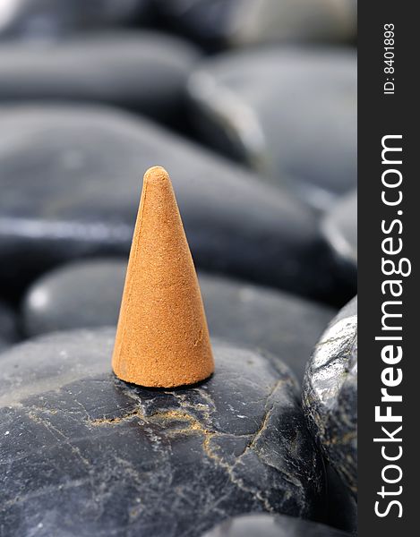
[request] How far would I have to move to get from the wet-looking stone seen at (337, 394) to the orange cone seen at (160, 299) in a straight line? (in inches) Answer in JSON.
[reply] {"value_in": 1.2}
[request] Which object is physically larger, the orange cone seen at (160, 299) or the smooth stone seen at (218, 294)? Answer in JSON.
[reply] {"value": "smooth stone"}
